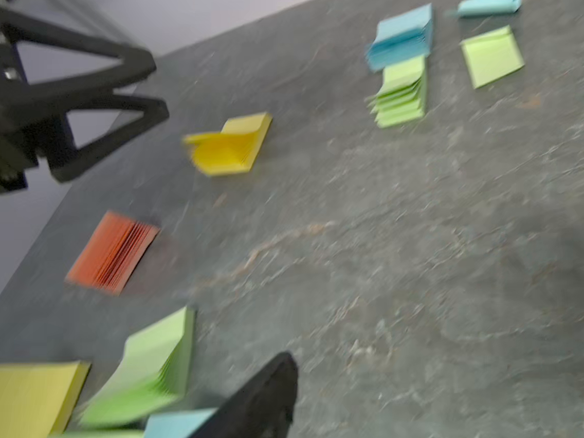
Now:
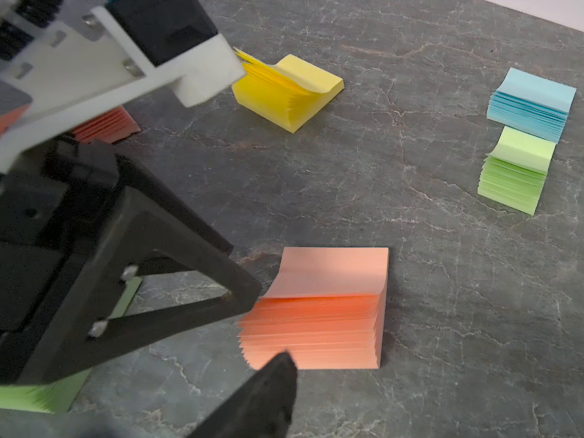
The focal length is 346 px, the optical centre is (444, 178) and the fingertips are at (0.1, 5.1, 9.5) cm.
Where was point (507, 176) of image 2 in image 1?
[394, 102]
